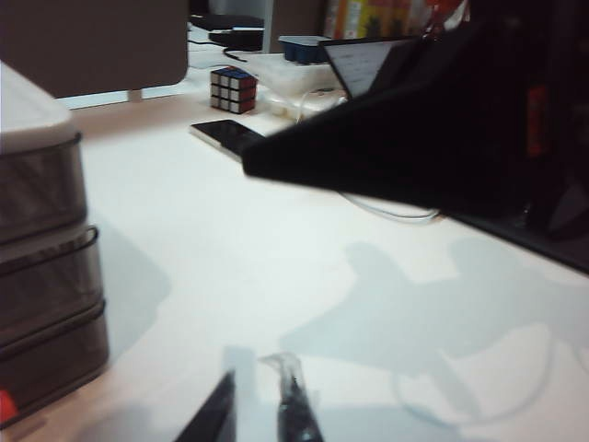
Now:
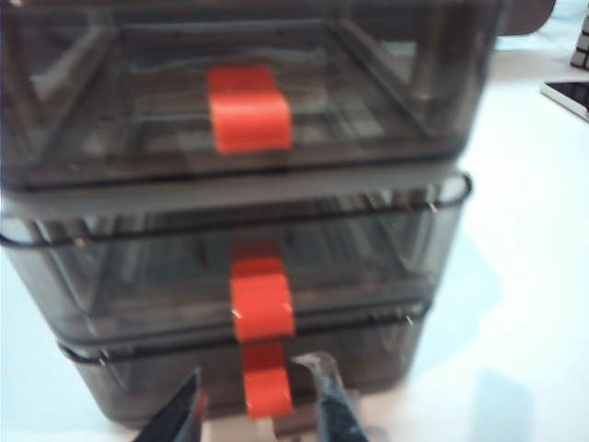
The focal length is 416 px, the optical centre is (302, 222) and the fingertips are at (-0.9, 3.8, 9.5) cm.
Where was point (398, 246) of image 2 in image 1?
[72, 277]
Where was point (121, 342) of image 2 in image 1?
out of view
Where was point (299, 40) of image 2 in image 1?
out of view
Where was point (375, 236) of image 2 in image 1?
[56, 274]
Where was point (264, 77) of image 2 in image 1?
out of view
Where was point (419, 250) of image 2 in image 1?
[82, 277]
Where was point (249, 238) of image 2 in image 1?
out of view
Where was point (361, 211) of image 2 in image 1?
[41, 261]
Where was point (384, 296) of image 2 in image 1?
[67, 313]
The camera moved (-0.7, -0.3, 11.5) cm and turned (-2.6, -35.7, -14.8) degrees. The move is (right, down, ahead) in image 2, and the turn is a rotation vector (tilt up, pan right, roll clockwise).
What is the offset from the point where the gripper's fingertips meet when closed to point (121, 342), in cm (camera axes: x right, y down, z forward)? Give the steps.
Same point in image 1: out of view, so can't triangulate
Depth ≈ 13.8 cm
Right of the camera = (x − centre x) × depth / focal length = (121 − 302) × 13.8 / 416 = -6.0 cm
Down from the camera = (y − centre y) × depth / focal length = (342 − 222) × 13.8 / 416 = 4.0 cm
Offset = (right, down, depth) − fingertips = (-6.0, 4.0, 13.8) − (-0.9, 3.8, 9.5) = (-5.1, 0.2, 4.3) cm
Between the fingers? no
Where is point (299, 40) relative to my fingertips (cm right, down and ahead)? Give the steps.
Same point in image 1: out of view, so can't triangulate
Depth ≈ 9.9 cm
Right of the camera = (x − centre x) × depth / focal length = (299 − 302) × 9.9 / 416 = -0.1 cm
Down from the camera = (y − centre y) × depth / focal length = (40 − 222) × 9.9 / 416 = -4.3 cm
Offset = (right, down, depth) − fingertips = (-0.1, -4.3, 9.9) − (-0.9, 3.8, 9.5) = (0.8, -8.1, 0.4) cm
Between the fingers? no
